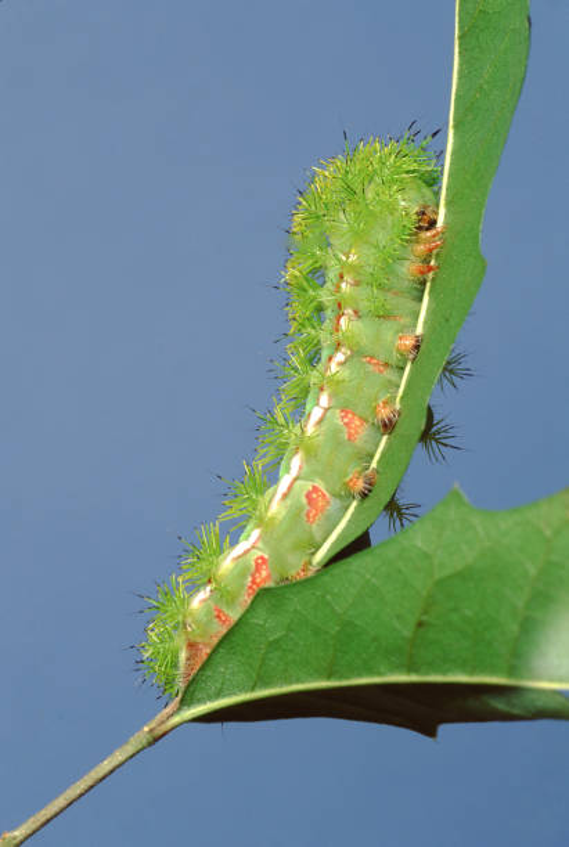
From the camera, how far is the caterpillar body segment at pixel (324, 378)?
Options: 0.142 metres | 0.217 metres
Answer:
0.142 metres
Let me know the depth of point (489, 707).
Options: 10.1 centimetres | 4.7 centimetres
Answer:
10.1 centimetres
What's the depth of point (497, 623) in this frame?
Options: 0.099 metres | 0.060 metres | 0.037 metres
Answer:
0.099 metres
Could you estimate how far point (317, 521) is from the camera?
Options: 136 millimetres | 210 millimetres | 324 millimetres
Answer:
136 millimetres
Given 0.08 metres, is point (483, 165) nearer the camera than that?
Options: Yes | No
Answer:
No
